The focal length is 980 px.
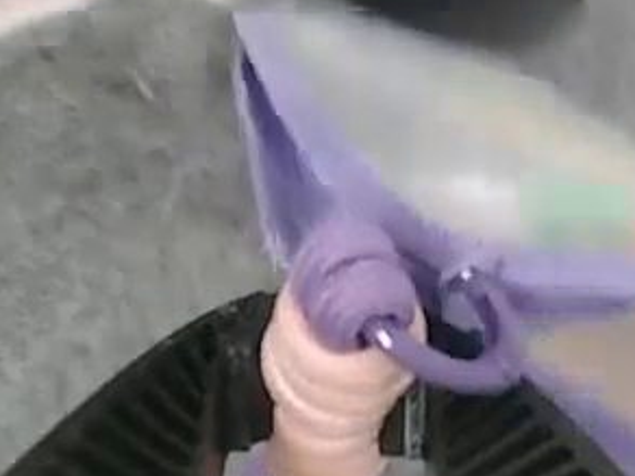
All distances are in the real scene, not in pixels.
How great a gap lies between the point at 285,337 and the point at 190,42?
21.8cm

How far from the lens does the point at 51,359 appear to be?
29.7 cm

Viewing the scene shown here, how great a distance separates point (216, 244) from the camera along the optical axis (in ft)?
1.027

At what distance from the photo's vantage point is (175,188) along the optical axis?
31.1cm

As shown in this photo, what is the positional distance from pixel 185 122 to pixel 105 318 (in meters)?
0.065

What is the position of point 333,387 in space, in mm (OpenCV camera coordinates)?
(2, 17, 113)

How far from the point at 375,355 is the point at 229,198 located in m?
0.208

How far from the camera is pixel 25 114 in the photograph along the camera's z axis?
0.300 meters

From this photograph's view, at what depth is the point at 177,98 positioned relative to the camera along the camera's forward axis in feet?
1.030

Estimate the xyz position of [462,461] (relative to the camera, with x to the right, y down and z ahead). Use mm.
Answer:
(15, 23, 104)

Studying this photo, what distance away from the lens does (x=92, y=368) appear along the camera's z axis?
0.985 ft

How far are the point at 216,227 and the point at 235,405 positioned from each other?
19.5 centimetres

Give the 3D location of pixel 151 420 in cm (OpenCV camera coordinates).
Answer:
(-1.8, 1.9, 10.9)

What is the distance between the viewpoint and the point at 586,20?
14.26 inches

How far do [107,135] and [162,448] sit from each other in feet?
0.701

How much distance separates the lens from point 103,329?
0.302 m

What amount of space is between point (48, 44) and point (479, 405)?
0.761 feet

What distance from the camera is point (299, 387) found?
0.379 feet
